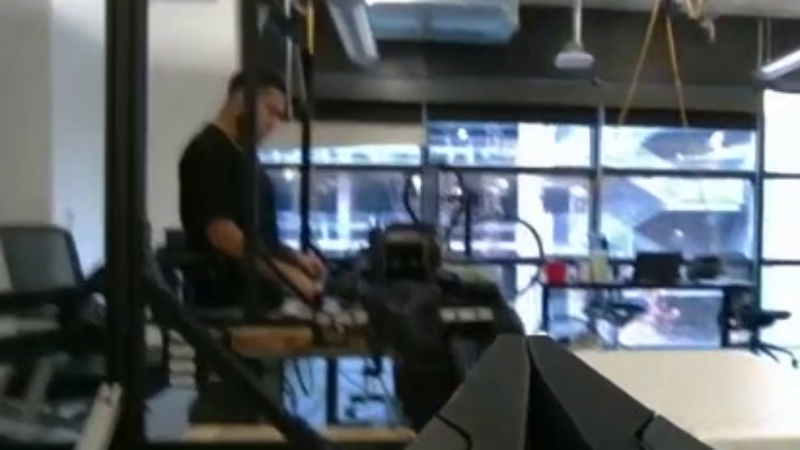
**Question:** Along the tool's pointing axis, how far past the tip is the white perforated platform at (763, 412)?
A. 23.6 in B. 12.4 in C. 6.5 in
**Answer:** B

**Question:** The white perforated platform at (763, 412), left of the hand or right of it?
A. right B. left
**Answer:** A

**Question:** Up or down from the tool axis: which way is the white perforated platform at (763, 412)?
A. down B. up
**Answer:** A

